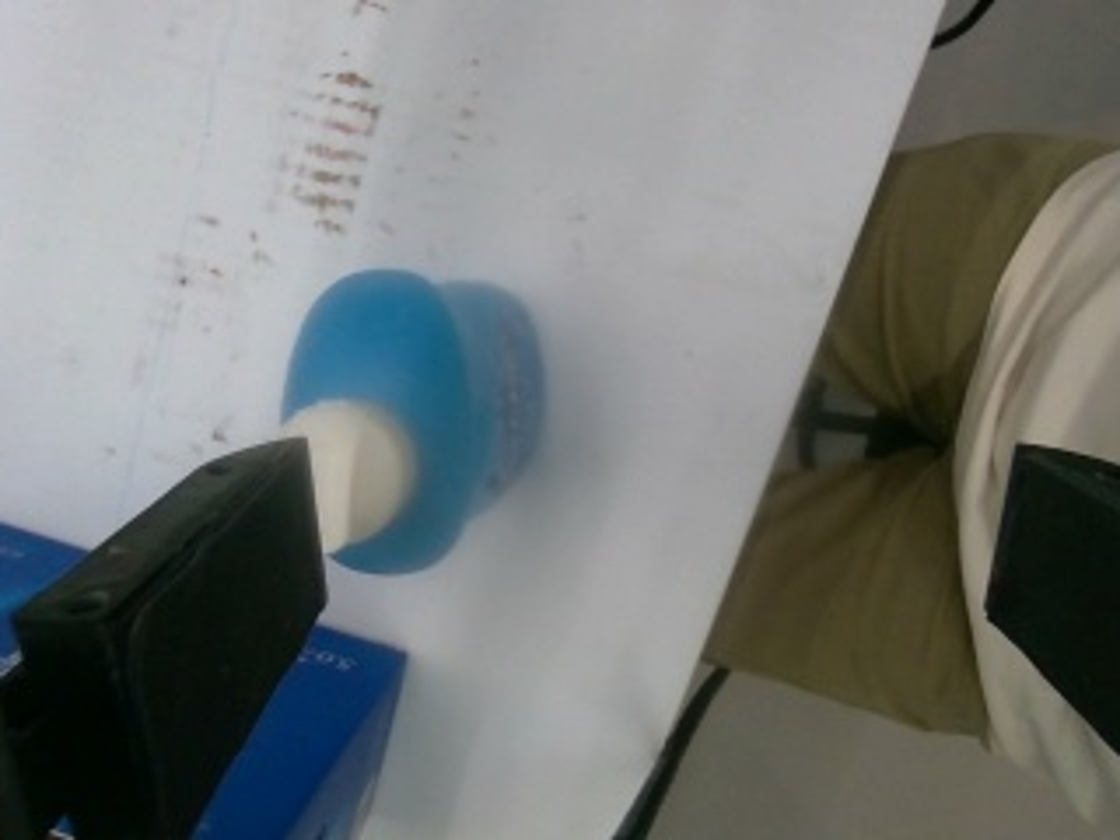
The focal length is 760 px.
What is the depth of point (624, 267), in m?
0.349
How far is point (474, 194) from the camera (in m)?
0.348
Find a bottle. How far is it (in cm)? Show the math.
Location: (414, 393)
Endpoints: (414, 274), (414, 568)
Size in pixels = 568 − 274 = 294 px
Real size ≈ 7.9 cm
Depth = focal length × real size ÷ size in pixels = 760 × 7.9 ÷ 294 = 20.4 cm
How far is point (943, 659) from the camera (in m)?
0.438
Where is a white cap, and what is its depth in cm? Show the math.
Location: (362, 463)
Endpoints: (334, 401), (379, 530)
Size in pixels = √((379 − 334)² + (530 − 401)²) = 137 px
Real size ≈ 3.1 cm
Depth = focal length × real size ÷ size in pixels = 760 × 3.1 ÷ 137 = 17.2 cm
